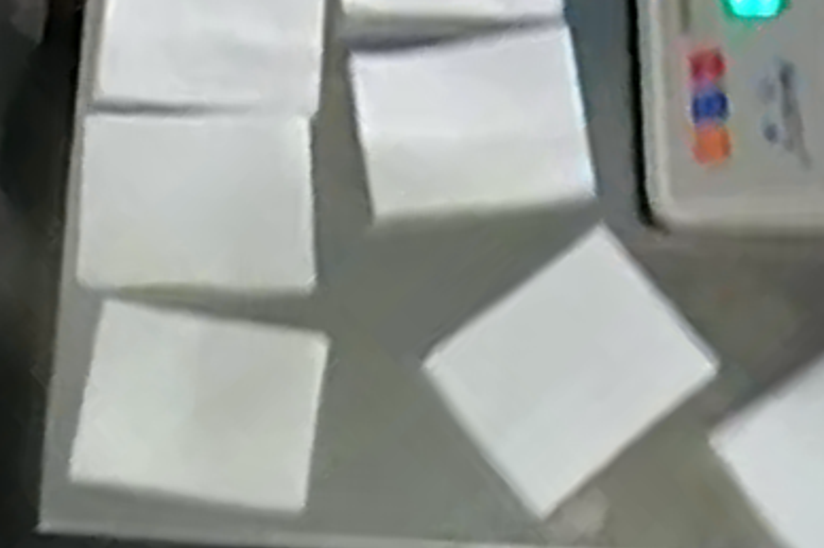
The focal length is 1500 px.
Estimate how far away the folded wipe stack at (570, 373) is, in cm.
58.2
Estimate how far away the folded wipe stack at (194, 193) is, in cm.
60.1
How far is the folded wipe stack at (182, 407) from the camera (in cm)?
57.9
